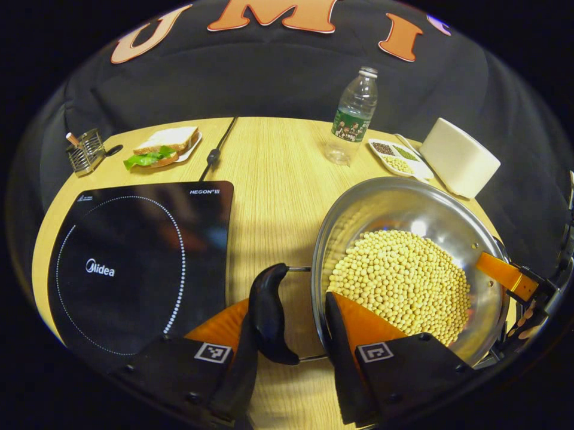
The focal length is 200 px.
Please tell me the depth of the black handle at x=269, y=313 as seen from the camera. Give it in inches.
roughly 4.0 inches

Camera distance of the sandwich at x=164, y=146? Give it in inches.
roughly 10.9 inches

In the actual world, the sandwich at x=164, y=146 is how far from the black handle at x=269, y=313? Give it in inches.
roughly 13.7 inches

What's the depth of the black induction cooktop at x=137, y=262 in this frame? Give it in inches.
roughly 5.3 inches

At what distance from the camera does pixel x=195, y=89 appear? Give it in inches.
roughly 16.7 inches

